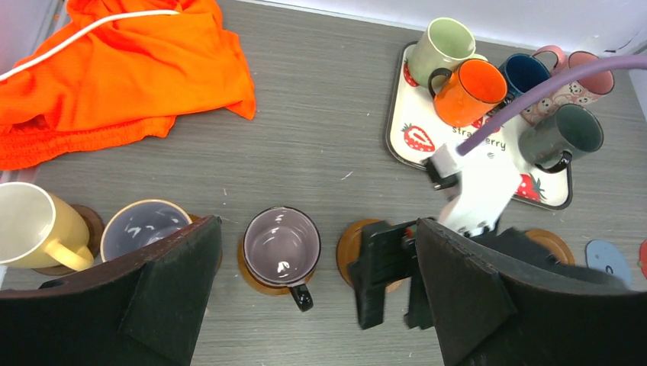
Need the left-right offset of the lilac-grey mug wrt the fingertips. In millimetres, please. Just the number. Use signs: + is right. -55
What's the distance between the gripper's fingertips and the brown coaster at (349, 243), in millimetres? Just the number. 334
